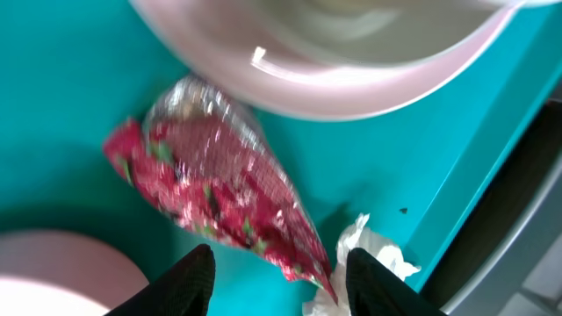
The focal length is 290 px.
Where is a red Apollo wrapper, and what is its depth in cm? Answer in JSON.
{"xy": [194, 158], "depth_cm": 11.6}
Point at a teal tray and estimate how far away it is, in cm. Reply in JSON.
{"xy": [413, 159], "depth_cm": 16.9}
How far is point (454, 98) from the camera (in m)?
0.162
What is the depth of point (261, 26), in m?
0.121
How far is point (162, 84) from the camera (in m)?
0.130
